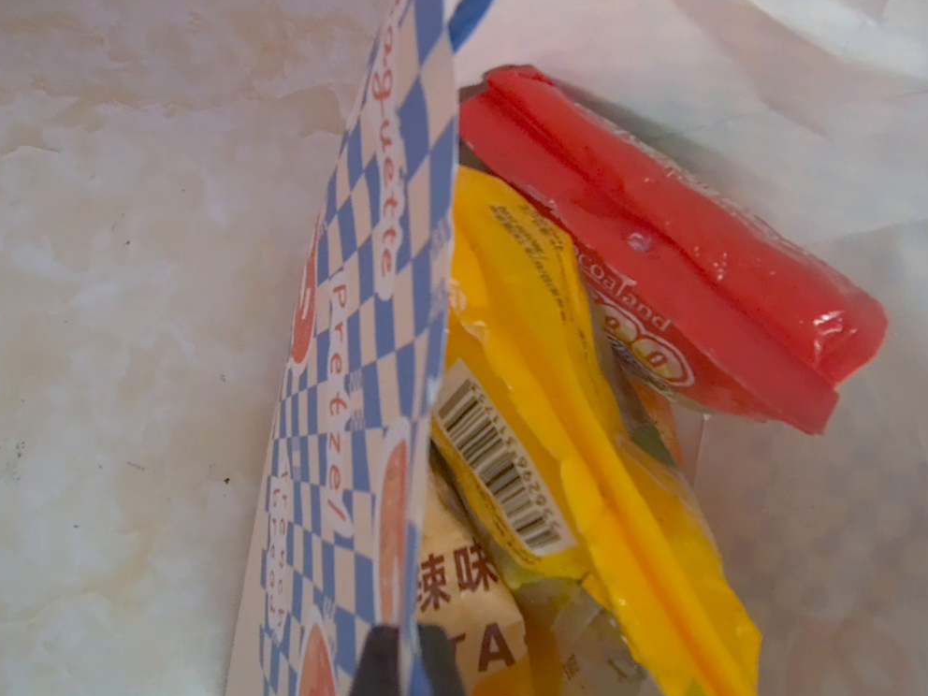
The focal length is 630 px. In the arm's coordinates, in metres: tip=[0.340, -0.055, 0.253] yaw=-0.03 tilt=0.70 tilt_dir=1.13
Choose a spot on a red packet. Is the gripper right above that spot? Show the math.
Red packet: pixel (664, 248)
Spot straight below the gripper: (351, 612)
Error right in the image ≈ 0.096 m
Error up in the image ≈ 0.079 m
Image right, in the arm's axes = (cos(yaw), sin(yaw)) = (cos(-0.03), sin(-0.03)) = (1.000, -0.030)
Image up, in the arm's axes = (-sin(yaw), cos(yaw)) = (0.030, 1.000)
Move = error right · image right + error up · image up = 0.096 · (1.000, -0.030) + 0.079 · (0.030, 1.000) = (0.098, 0.076) m
New position = tip + move = (0.340, -0.055) + (0.098, 0.076) = (0.438, 0.021) m
Distance to move = √(0.098² + 0.076²) = 0.124 m
Lined up (within 0.02 m)? 0.124 ≥ 0.02, so no
